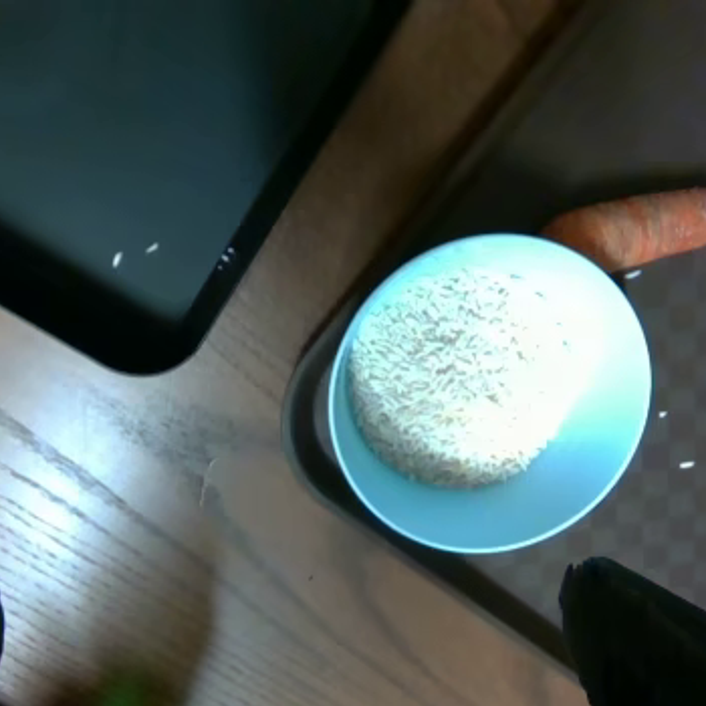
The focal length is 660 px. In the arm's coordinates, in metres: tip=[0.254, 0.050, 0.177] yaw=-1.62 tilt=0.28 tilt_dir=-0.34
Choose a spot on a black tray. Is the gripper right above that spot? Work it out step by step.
Black tray: at (682, 93)
Where the gripper would land: (239, 362)
Error right in the picture ≈ 0.181 m
Error up in the picture ≈ 0.112 m
Picture right, in the arm's axes = (cos(yaw), sin(yaw)) = (cos(-1.62), sin(-1.62)) = (-0.049, -0.999)
Picture up, in the arm's axes = (-sin(yaw), cos(yaw)) = (0.999, -0.049)
Move = error right × picture right + error up × picture up = 0.181 × (-0.049, -0.999) + 0.112 × (0.999, -0.049) = (0.103, -0.186) m
Goal = tip + move = (0.254, 0.050) + (0.103, -0.186) = (0.357, -0.136) m
Length of the move = √(0.103² + (-0.186)²) = 0.213 m
Lined up (within 0.02 m)? 0.213 ≥ 0.02, so no
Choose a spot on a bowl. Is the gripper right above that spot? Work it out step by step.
Bowl: at (495, 517)
Where the gripper would land: (239, 362)
Error right in the picture ≈ 0.103 m
Error up in the picture ≈ -0.058 m
Picture right, in the arm's axes = (cos(yaw), sin(yaw)) = (cos(-1.62), sin(-1.62)) = (-0.049, -0.999)
Picture up, in the arm's axes = (-sin(yaw), cos(yaw)) = (0.999, -0.049)
Move = error right × picture right + error up × picture up = 0.103 × (-0.049, -0.999) + (-0.058) × (0.999, -0.049) = (-0.063, -0.100) m
Goal = tip + move = (0.254, 0.050) + (-0.063, -0.100) = (0.191, -0.050) m
Length of the move = √((-0.063)² + (-0.100)²) = 0.118 m
Lined up (within 0.02 m)? 0.118 ≥ 0.02, so no
